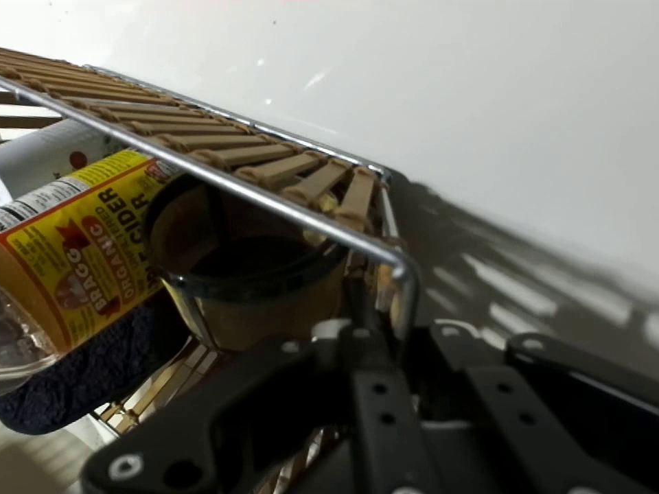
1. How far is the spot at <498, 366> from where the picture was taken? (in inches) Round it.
4 inches.
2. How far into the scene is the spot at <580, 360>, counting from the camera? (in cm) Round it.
12 centimetres.
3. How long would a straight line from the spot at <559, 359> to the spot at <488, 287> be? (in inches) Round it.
5 inches.
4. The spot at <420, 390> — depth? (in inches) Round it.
5 inches.
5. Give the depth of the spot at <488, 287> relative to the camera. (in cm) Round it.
23 centimetres.
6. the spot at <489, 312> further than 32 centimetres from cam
No.
